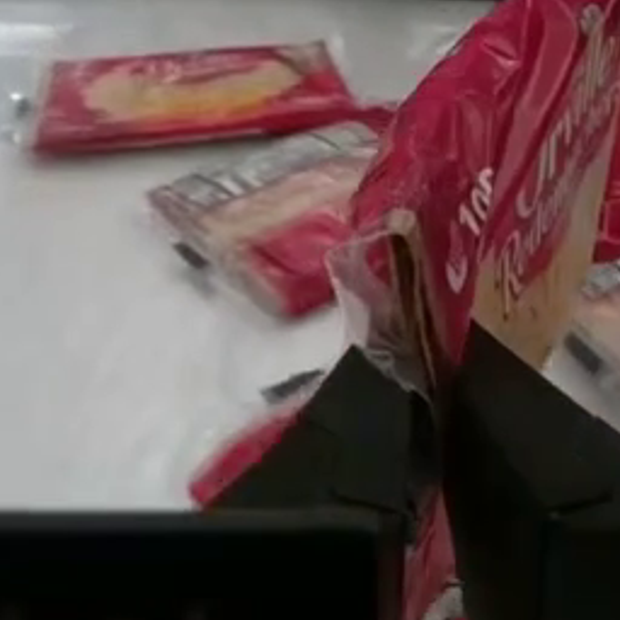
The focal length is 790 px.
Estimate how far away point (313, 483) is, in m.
0.062
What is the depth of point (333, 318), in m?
0.285
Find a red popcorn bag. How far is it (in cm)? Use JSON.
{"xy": [228, 90], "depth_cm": 40.9}
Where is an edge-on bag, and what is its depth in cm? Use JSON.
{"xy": [475, 209], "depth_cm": 10.3}
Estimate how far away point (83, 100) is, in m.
0.405
